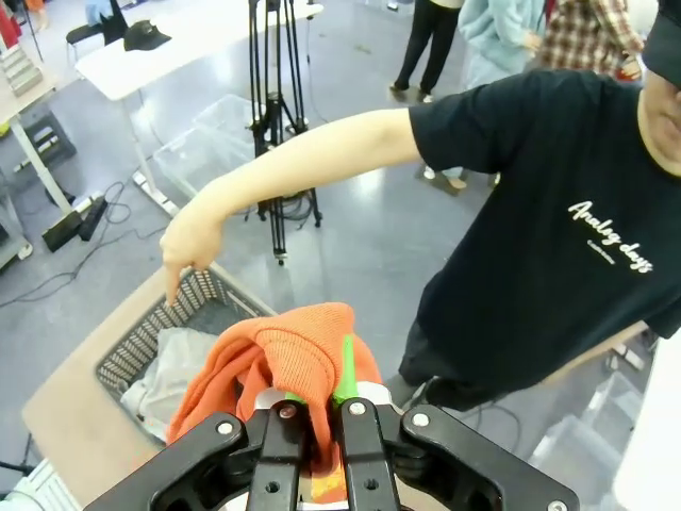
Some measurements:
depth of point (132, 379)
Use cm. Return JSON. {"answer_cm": 68.1}
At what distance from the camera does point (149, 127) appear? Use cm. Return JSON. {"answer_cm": 236.6}
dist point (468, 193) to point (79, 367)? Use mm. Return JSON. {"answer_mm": 2142}
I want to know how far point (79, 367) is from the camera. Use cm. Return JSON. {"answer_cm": 68.4}
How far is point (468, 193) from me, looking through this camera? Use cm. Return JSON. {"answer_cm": 222.5}
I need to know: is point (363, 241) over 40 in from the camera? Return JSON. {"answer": true}
